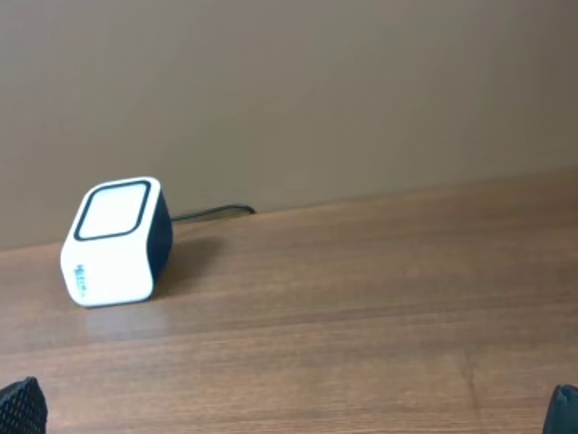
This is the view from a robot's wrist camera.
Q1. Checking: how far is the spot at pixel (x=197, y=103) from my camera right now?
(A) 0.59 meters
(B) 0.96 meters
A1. A

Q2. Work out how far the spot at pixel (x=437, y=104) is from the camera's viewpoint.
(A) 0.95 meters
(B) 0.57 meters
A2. B

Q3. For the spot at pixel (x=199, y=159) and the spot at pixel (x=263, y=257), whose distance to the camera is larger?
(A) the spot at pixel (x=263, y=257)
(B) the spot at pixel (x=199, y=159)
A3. B

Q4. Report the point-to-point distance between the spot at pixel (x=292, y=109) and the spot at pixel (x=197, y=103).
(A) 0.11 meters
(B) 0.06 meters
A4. A

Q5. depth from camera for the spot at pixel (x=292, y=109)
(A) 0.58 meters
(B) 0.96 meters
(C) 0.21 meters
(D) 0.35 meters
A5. A

